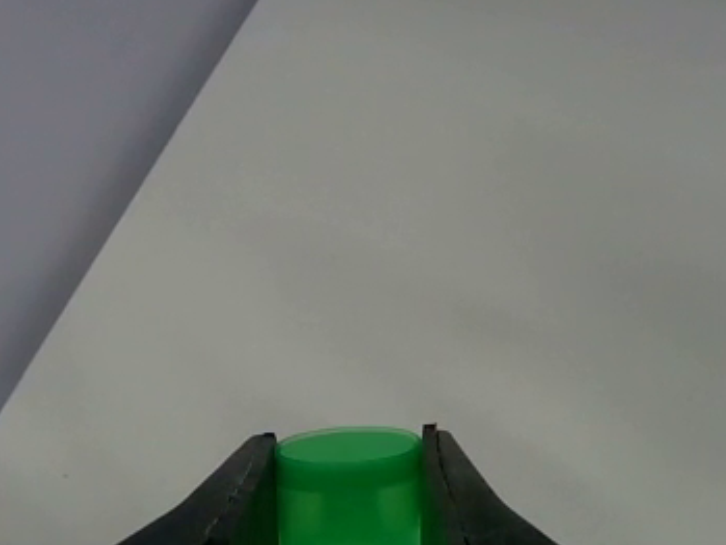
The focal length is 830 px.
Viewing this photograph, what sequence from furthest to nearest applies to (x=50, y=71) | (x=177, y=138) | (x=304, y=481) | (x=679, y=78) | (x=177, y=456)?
(x=177, y=138) > (x=50, y=71) > (x=177, y=456) > (x=679, y=78) > (x=304, y=481)

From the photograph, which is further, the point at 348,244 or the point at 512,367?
the point at 348,244

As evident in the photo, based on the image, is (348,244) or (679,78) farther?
(348,244)

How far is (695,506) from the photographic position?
13.30 inches

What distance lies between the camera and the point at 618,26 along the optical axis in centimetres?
46.9

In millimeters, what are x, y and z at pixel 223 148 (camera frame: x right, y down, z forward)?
(-99, -87, 598)

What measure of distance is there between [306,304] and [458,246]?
0.10 metres

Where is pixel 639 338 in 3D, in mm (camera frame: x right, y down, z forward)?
(130, 31, 383)

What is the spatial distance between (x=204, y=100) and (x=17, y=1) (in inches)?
5.54

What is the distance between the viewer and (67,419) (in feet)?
1.84

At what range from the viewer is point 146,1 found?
24.31 inches

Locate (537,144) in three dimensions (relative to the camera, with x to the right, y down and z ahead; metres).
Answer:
(0.097, -0.070, 0.461)

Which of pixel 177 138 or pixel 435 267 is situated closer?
pixel 435 267

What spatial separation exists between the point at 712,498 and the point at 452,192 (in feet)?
0.72

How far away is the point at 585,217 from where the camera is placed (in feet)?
1.40

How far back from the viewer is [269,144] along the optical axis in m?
0.57

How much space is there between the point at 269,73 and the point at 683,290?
1.141 ft

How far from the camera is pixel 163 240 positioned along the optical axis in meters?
0.59

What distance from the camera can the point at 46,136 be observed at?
1.966 feet

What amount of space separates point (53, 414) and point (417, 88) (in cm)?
33.2

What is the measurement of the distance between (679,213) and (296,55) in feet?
1.02

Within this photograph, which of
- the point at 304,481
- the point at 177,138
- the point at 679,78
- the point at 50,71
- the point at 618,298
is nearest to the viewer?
the point at 304,481

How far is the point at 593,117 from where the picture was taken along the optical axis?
17.74 inches
